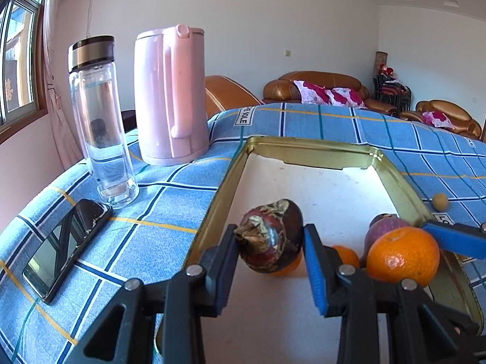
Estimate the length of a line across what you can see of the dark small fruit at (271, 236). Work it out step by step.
True size: about 3.8 cm
Edge pixels: (262, 205), (282, 269)
Size in pixels = sqrt((282 - 262)^2 + (269 - 205)^2) = 67 px
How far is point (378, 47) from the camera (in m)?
3.549
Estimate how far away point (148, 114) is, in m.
0.283
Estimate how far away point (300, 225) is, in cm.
11.6
